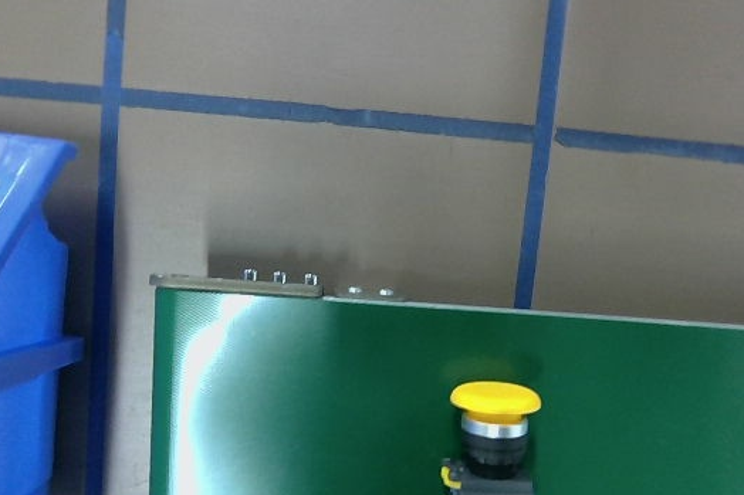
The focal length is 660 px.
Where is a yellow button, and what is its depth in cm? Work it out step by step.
Pixel: (487, 400)
Endpoints: (453, 402), (540, 402)
Span in the image = 540 - 453 = 87 px
Actual span: about 3.9 cm
Depth = focal length * actual span / span in the image = 660 * 3.9 / 87 = 29.6 cm
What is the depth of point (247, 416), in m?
0.315
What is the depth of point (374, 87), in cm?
36.3
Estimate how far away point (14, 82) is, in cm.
36.3
